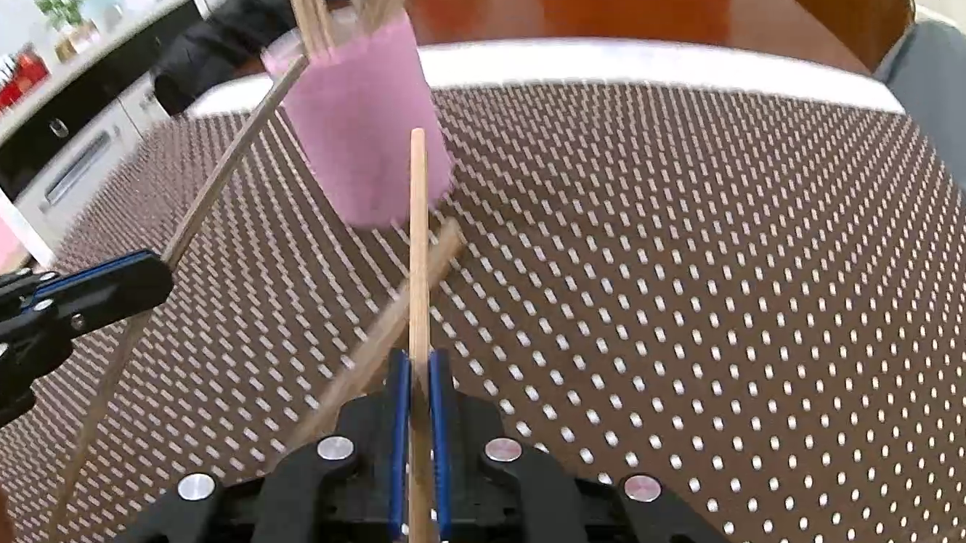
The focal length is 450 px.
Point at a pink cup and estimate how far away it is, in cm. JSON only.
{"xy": [362, 96], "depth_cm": 20.8}
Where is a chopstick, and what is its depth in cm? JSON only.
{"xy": [417, 197], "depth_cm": 16.4}
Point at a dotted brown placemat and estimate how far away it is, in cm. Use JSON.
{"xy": [741, 299], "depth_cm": 16.7}
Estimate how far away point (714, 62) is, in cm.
30.1
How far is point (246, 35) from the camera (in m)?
0.72
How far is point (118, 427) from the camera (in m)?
0.21
